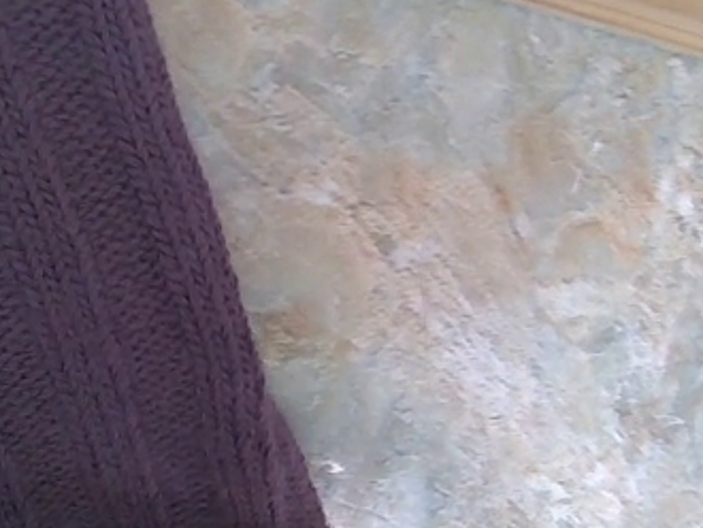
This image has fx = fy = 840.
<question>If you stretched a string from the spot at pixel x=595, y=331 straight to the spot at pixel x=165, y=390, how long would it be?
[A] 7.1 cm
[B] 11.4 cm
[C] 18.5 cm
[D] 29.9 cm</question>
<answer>A</answer>
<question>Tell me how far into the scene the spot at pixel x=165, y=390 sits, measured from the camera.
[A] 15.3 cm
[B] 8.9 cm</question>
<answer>B</answer>
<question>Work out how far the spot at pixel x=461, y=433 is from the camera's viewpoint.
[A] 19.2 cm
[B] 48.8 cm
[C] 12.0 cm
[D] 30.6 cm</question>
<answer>C</answer>
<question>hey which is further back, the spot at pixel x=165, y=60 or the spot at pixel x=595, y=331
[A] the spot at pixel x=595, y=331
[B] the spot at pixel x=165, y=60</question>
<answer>A</answer>
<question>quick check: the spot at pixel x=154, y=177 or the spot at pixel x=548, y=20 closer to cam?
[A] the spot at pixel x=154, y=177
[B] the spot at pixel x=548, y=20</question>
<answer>A</answer>
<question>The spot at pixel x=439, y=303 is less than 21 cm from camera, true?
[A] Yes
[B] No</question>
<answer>A</answer>
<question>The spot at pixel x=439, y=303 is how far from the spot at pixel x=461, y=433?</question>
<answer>2.1 cm</answer>
